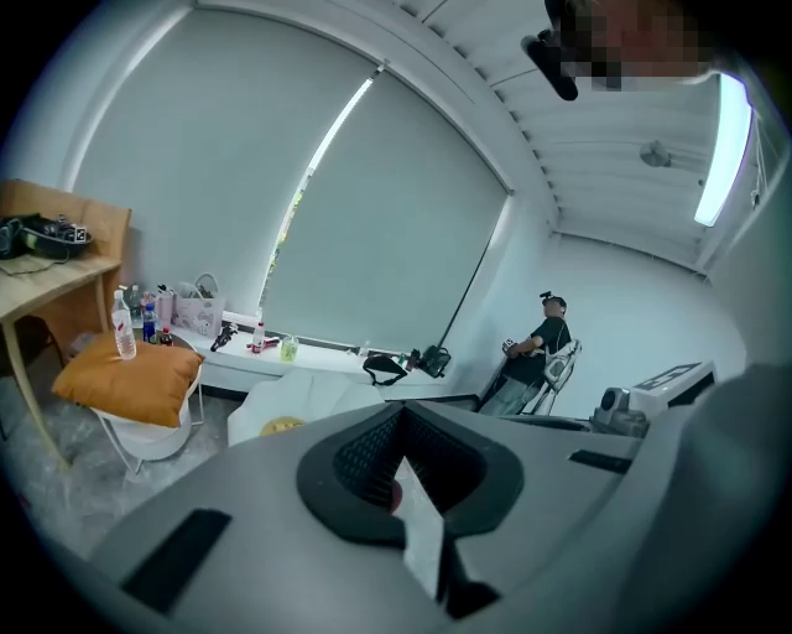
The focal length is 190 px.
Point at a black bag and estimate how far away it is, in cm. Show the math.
Position in the image: (384, 364)
Opposite edges: (375, 355), (393, 384)
Size in pixels = √((393 - 375)² + (384 - 355)²) = 34 px
Physical size ≈ 29.4 cm
Distance = focal length · physical size / size in pixels = 190 · 29.4 / 34 = 164.3 cm
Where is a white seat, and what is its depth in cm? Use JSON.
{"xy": [303, 395], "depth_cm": 98.9}
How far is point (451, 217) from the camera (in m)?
1.532
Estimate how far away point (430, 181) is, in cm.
130.2
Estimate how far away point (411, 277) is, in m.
1.559
